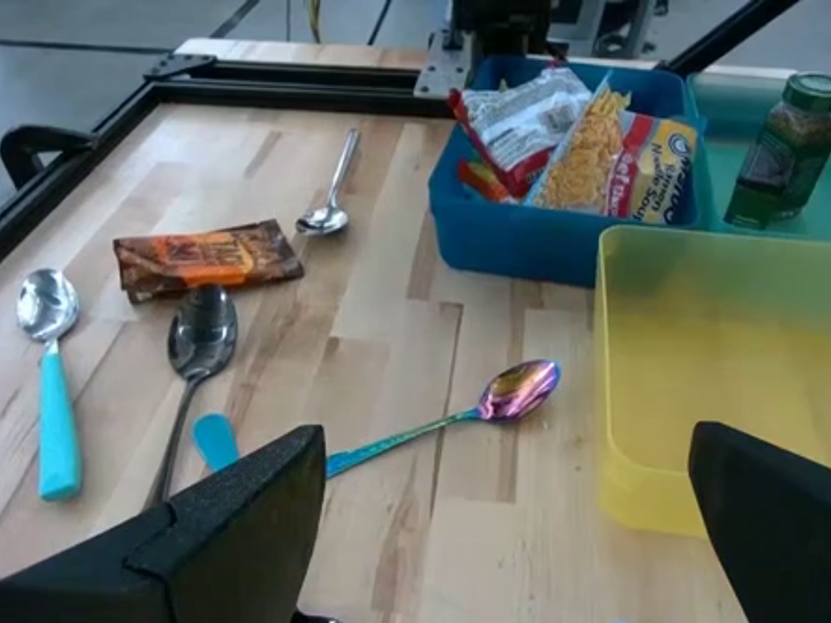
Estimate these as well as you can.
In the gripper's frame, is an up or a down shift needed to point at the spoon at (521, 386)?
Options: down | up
down
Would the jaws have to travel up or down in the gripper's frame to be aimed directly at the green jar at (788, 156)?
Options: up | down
up
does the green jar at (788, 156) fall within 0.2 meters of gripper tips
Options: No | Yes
No
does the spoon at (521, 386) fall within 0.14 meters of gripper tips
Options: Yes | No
No
